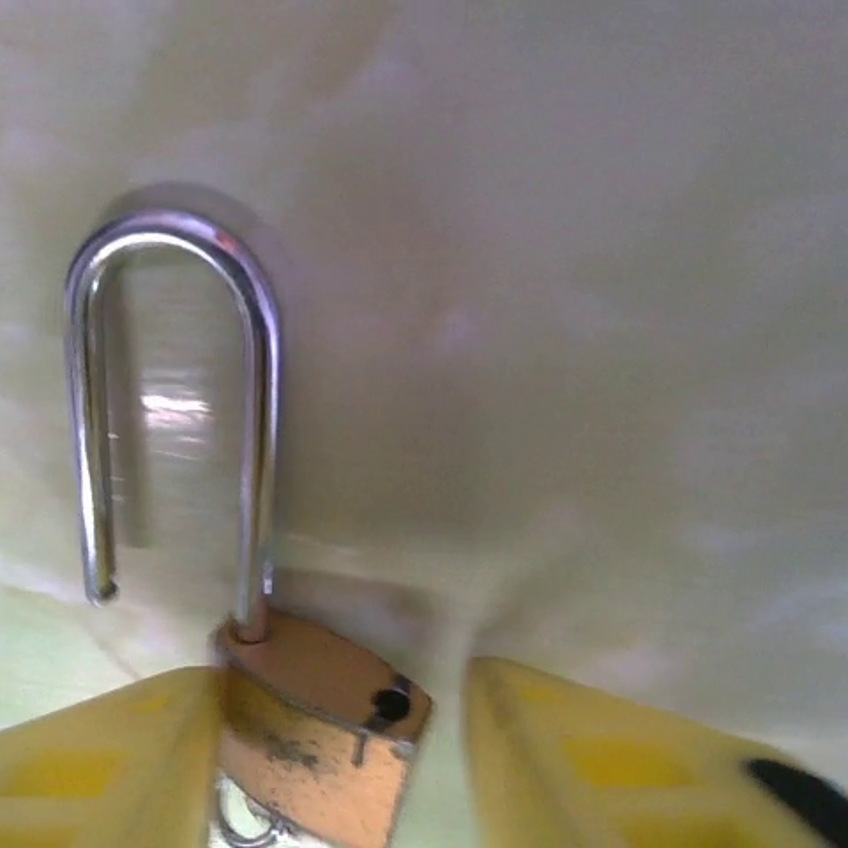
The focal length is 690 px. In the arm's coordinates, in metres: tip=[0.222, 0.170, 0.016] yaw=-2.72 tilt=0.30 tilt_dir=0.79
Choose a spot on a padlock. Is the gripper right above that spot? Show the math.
Padlock: pixel (317, 725)
Where the gripper would land: (342, 694)
Offset right in the picture ≈ -0.001 m
Offset up in the picture ≈ 0.005 m (as if seen from straight overhead; perspective puts the point's pixel below the landing spot)
Picture right, in the arm's axes = (cos(yaw), sin(yaw)) = (cos(-2.72), sin(-2.72)) = (-0.912, -0.409)
Picture up, in the arm's axes = (-sin(yaw), cos(yaw)) = (0.409, -0.912)
Move = offset right × picture right + offset up × picture up = -0.001 × (-0.912, -0.409) + 0.005 × (0.409, -0.912) = (0.003, -0.004) m
Target = tip + move = (0.222, 0.170) + (0.003, -0.004) = (0.225, 0.166) m
Distance to move = √(0.003² + (-0.004)²) = 0.005 m
Lined up (within 0.02 m)? 0.005 < 0.02, so yes
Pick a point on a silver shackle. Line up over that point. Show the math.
Silver shackle: pixel (172, 230)
Where the gripper would land: (342, 694)
Offset right in the picture ≈ -0.017 m
Offset up in the picture ≈ 0.061 m
Picture right, in the arm's axes = (cos(yaw), sin(yaw)) = (cos(-2.72), sin(-2.72)) = (-0.912, -0.409)
Picture up, in the arm's axes = (-sin(yaw), cos(yaw)) = (0.409, -0.912)
Move = offset right × picture right + offset up × picture up = -0.017 × (-0.912, -0.409) + 0.061 × (0.409, -0.912) = (0.040, -0.049) m
Target = tip + move = (0.222, 0.170) + (0.040, -0.049) = (0.262, 0.121) m
Distance to move = √(0.040² + (-0.049)²) = 0.063 m
Lined up already (within 0.02 m)? 0.063 ≥ 0.02, so no
